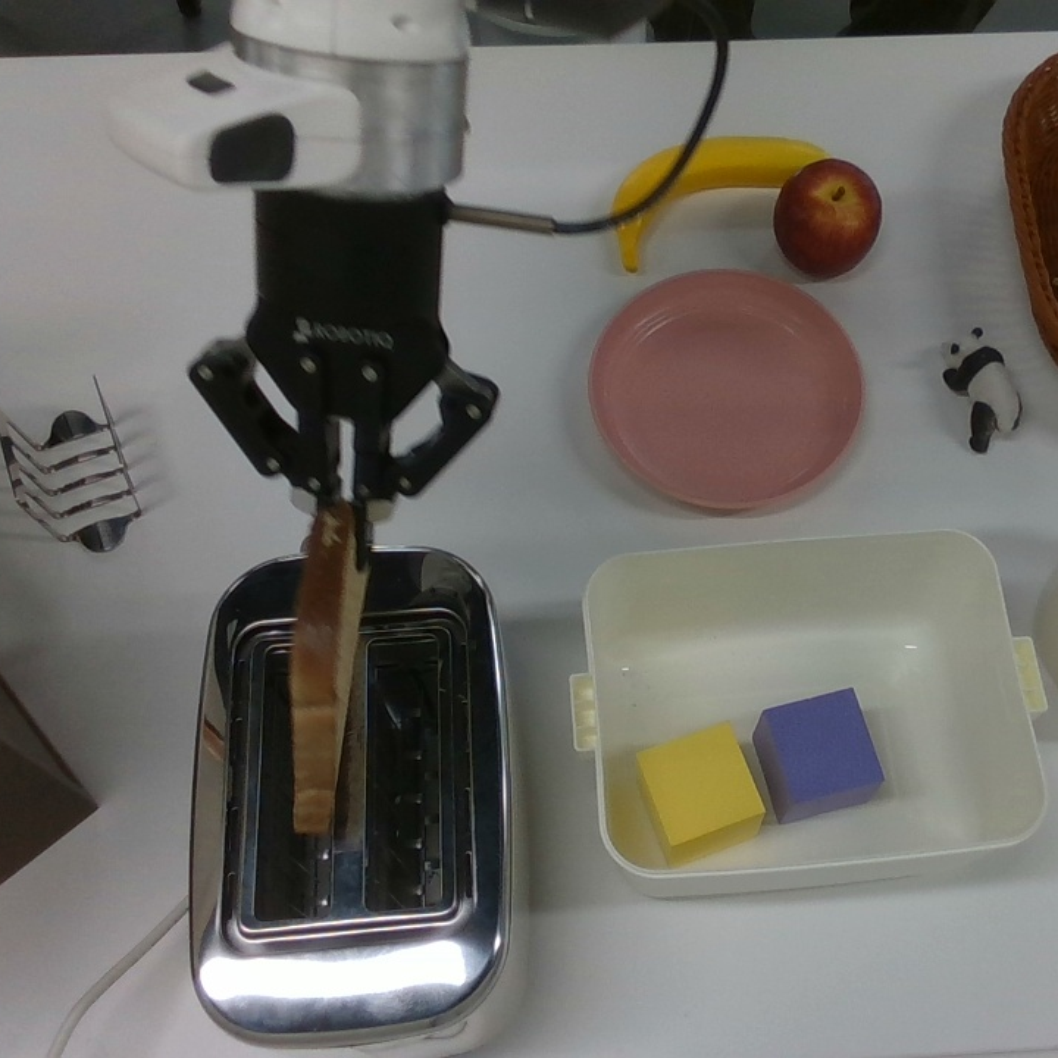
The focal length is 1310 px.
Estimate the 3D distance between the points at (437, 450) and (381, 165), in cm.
13.1
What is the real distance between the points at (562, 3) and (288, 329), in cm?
17.8
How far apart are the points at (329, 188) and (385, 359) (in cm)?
7.9
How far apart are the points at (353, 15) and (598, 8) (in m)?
0.130
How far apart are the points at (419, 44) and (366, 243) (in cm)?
7.6
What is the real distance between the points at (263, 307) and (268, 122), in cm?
10.4
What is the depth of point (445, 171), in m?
0.504
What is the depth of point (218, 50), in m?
0.489
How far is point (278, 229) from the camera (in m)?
0.503
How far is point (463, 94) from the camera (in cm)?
50.2
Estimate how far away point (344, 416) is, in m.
0.562
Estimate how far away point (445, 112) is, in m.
0.492
